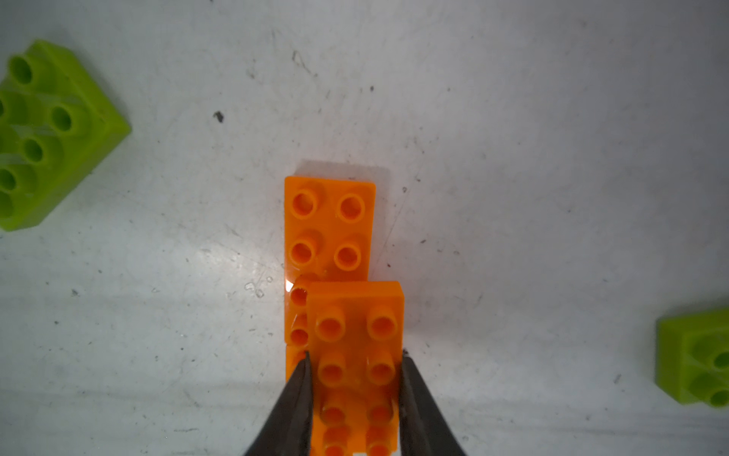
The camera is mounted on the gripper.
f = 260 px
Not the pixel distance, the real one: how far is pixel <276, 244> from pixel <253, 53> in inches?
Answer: 2.5
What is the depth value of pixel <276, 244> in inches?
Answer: 4.1
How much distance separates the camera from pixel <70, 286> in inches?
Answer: 4.4
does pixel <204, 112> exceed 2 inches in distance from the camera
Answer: Yep
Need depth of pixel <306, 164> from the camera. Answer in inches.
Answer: 3.8
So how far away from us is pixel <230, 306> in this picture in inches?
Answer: 4.4
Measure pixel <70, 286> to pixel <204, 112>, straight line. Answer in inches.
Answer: 3.8
